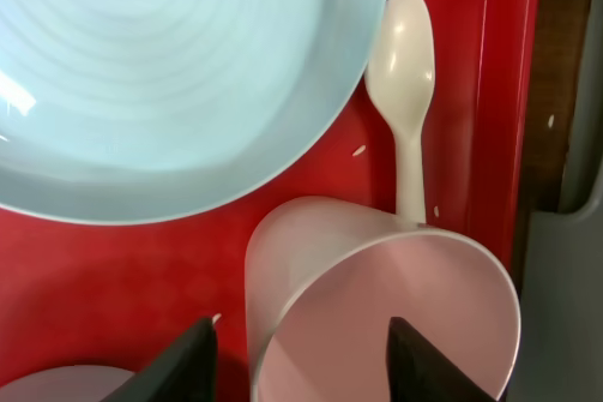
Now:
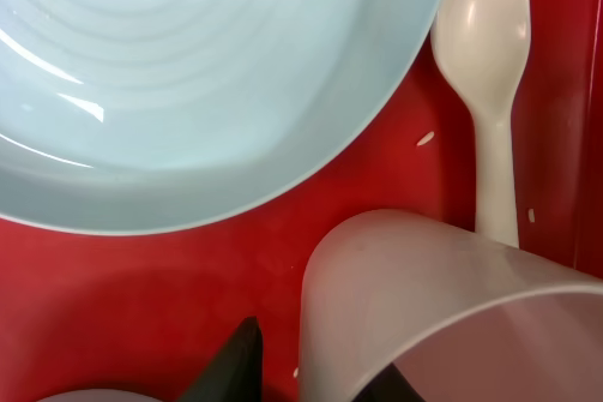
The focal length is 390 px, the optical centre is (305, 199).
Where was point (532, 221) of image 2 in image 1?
[437, 215]
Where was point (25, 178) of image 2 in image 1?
[22, 174]
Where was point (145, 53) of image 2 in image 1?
[135, 72]
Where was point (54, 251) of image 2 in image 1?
[40, 241]
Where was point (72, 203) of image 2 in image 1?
[67, 197]
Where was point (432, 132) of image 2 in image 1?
[364, 146]
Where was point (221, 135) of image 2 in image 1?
[197, 142]
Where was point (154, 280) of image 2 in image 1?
[132, 265]
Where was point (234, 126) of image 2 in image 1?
[209, 136]
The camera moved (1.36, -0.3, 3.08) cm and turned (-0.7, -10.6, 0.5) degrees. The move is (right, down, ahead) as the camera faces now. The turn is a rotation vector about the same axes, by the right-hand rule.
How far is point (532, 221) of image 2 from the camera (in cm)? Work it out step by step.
In image 1: (437, 215)
Lens distortion: small
With the camera's turn undone = (437, 215) rotated by (0.7, 10.6, -0.5) degrees = (524, 210)
Shift in y = 210 - 221 = -11 px
Pixels from centre = 210 - 199 = 11 px
Depth = (focal length × move down - pixels from centre × move ahead) / shift = (390 × (-0.3) - 11 × 3.08) / (-11) = (-117 - 33.88) / (-11) = -150.88 / (-11) = 13.7 cm
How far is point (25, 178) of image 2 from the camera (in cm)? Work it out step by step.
In image 1: (22, 174)
Lens distortion: small
With the camera's turn undone = (22, 174) rotated by (0.7, 10.6, -0.5) degrees = (120, 174)
Shift in x = 120 - 25 = 95 px
Pixels from centre = 120 - 305 = -185 px
Depth = (focal length × move right - pixels from centre × move ahead) / shift = (390 × 1.36 - (-185) × 3.08) / 95 = (530.4 - (-569.8)) / 95 = 1100.2 / 95 = 11.6 cm
